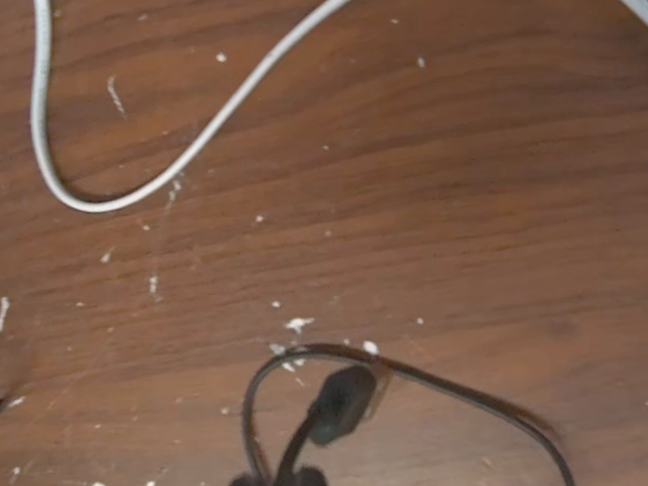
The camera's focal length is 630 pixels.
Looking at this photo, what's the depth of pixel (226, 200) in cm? 21.9
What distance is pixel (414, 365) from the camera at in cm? 21.1
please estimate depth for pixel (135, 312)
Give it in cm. 22.9
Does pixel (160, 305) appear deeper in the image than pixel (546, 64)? Yes
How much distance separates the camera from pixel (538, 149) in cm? 19.9
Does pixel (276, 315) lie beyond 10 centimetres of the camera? Yes
